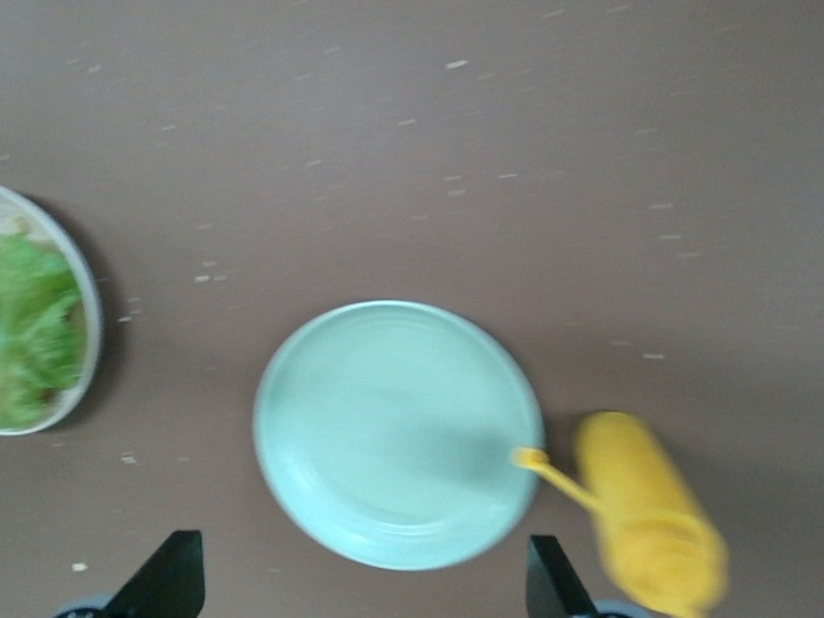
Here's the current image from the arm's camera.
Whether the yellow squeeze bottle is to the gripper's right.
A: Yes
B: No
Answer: A
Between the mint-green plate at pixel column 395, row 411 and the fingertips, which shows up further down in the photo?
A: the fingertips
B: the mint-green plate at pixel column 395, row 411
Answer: A
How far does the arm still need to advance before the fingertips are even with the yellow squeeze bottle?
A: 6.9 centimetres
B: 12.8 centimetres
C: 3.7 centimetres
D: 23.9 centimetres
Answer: A
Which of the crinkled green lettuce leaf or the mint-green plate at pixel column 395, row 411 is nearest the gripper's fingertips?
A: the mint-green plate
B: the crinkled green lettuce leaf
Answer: A
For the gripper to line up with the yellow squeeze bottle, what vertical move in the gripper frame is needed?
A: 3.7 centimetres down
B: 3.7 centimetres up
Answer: A
